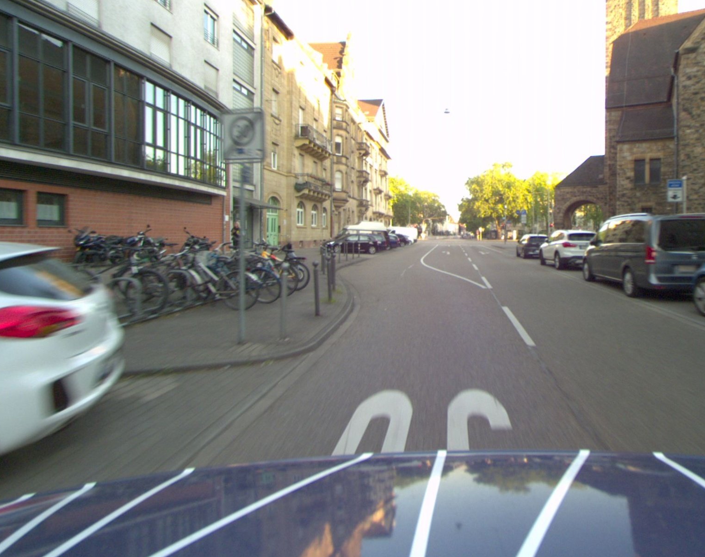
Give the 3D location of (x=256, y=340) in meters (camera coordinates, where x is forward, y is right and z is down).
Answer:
(6.67, -1.29, 0.86)

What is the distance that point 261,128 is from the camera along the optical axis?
5.41 meters

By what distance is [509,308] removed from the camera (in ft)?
28.0

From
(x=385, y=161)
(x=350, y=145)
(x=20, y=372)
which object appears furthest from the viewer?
(x=385, y=161)

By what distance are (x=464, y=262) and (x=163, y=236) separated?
14083 mm

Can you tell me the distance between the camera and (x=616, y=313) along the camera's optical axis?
7426 mm

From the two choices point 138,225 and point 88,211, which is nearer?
point 88,211

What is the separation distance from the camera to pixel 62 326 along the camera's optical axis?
346 cm

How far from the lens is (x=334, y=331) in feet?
23.4

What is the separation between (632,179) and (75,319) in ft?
84.4

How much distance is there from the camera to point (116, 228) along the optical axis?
17.2 metres

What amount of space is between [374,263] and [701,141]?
18.0 m

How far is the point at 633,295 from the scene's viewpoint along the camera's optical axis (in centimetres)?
795

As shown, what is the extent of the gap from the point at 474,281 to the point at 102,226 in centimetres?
1291

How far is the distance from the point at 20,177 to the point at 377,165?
5571 centimetres

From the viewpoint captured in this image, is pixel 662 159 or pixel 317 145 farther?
pixel 317 145

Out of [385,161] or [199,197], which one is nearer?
[199,197]

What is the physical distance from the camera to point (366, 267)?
815 inches

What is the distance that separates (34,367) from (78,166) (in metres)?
13.4

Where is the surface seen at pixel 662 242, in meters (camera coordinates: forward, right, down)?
(7.21, 6.13, -0.68)

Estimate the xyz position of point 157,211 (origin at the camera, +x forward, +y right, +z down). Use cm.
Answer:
(1913, -756, -286)

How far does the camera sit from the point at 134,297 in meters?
7.06

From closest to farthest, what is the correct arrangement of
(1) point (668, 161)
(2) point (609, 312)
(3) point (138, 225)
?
(2) point (609, 312), (3) point (138, 225), (1) point (668, 161)
